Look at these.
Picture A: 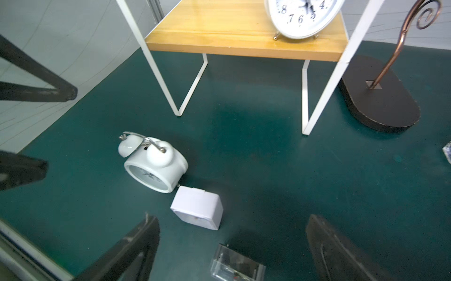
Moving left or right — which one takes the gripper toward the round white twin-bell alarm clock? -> left
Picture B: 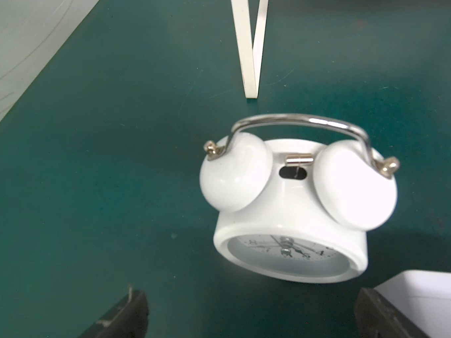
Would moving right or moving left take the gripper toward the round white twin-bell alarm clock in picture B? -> right
